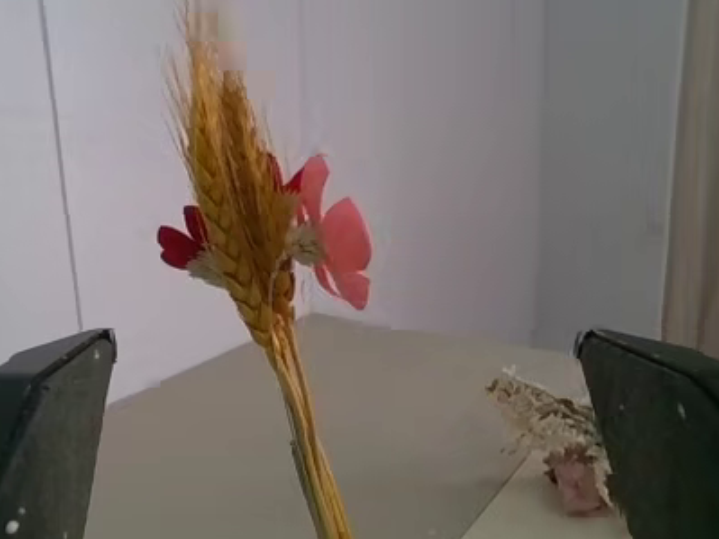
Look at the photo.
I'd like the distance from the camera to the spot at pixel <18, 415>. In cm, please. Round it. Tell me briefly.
Approximately 7 centimeters.
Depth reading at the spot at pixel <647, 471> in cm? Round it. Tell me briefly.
9 centimeters from the camera.
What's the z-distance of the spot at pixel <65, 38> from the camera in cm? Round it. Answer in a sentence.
The spot at pixel <65, 38> sits about 60 centimeters away.
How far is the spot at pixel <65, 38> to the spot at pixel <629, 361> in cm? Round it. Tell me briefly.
Somewhere around 62 centimeters.
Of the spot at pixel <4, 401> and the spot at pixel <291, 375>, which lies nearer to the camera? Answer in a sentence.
The spot at pixel <4, 401> is closer.
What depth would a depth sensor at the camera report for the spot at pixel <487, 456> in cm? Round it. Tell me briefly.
Maybe 59 centimeters.
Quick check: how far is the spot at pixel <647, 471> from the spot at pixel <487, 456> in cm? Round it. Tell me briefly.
Straight line: 53 centimeters.
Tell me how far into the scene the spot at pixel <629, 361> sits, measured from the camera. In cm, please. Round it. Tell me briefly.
Roughly 9 centimeters.
